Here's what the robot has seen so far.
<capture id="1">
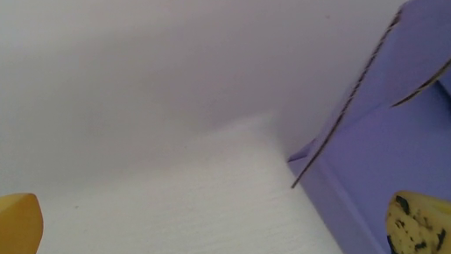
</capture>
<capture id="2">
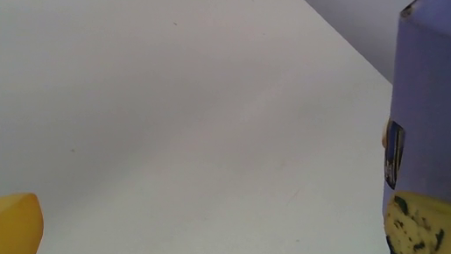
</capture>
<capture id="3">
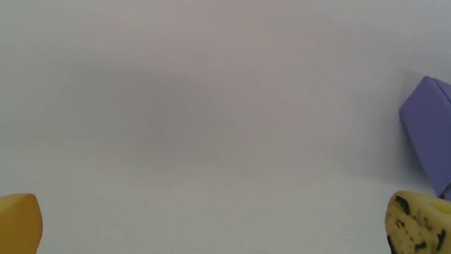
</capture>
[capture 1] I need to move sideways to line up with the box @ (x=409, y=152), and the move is 13 cm right.
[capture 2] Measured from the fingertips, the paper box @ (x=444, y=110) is 6 cm away.
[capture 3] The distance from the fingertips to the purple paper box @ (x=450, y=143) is 22 cm.
